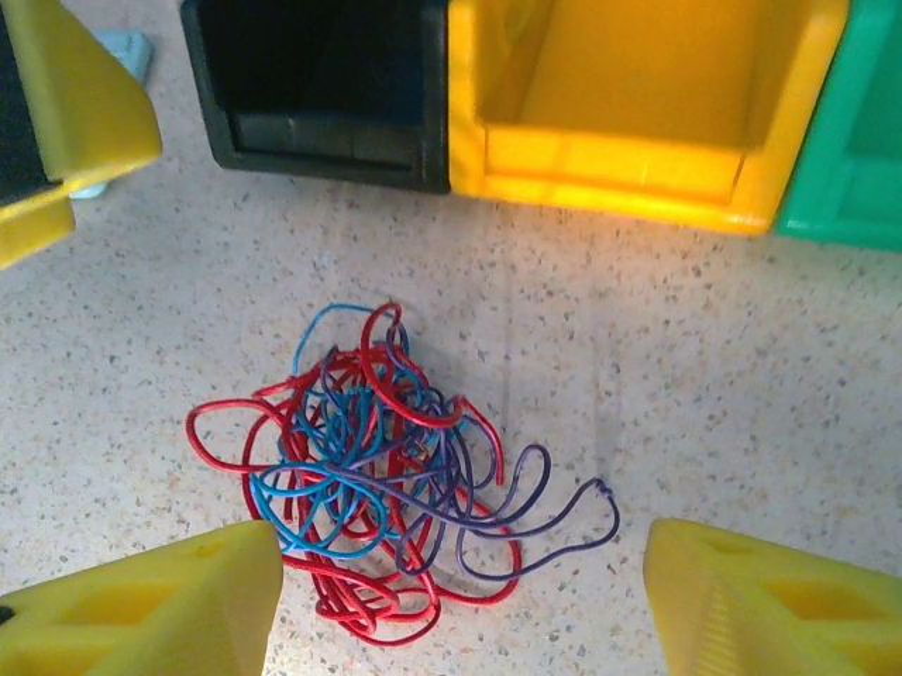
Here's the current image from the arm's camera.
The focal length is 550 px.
The yellow bin at (620, 113) lies roughly 22.0 cm from the fingertips.
With the gripper as reference, the black bin at (327, 93) sits to the left.
The forward offset of the black bin at (327, 93) from the gripper's fingertips along the tool axis is 25.5 cm.
